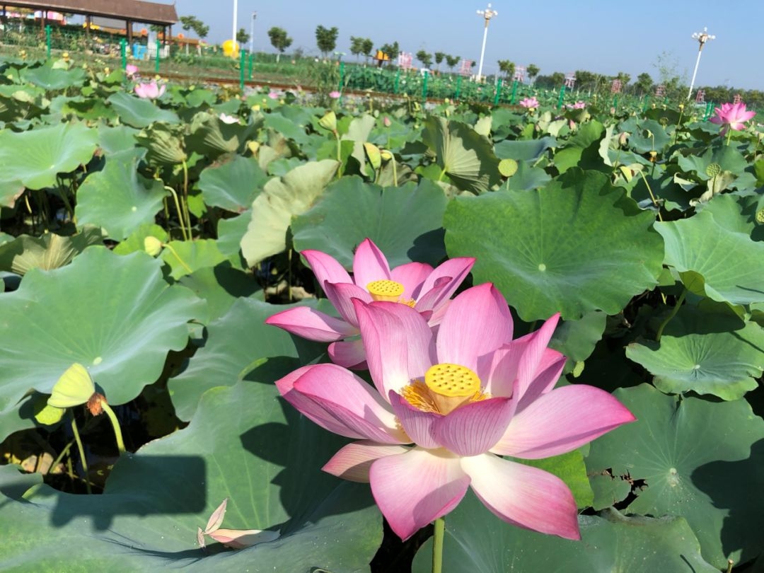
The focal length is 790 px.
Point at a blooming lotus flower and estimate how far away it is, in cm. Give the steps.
Pixel: (456, 416)
Edge pixels: (282, 379), (633, 419)
Span in pixels = √((633 − 282)² + (419 − 379)²) = 353 px
Physical span ≈ 21.6 cm
Depth = focal length × physical span / span in pixels = 790 × 21.6 / 353 = 48.3 cm
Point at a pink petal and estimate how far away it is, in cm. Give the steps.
Pixel: (562, 422)
Edge pixels: (491, 448), (620, 402)
Span in pixels = √((620 − 491)² + (448 − 402)²) = 137 px
Physical span ≈ 8.2 cm
Depth = focal length × physical span / span in pixels = 790 × 8.2 / 137 = 47.3 cm
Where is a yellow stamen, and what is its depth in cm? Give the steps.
Pixel: (444, 389)
Edge pixels: (402, 395), (479, 383)
Span in pixels = √((479 − 402)² + (395 − 383)²) = 78 px
Physical span ≈ 4.9 cm
Depth = focal length × physical span / span in pixels = 790 × 4.9 / 78 = 49.6 cm
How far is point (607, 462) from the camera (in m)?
0.708
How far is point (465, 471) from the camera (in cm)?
47.4
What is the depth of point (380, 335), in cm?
50.8
